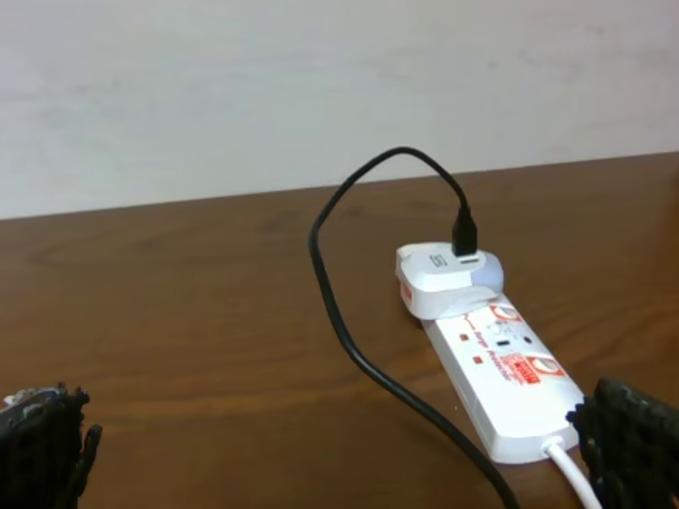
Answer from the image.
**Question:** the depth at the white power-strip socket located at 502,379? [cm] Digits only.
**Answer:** 30.4

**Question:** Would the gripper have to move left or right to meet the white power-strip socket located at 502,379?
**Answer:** right

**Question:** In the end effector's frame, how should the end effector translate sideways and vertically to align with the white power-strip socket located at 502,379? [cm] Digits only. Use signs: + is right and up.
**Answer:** 10.9, -12.7

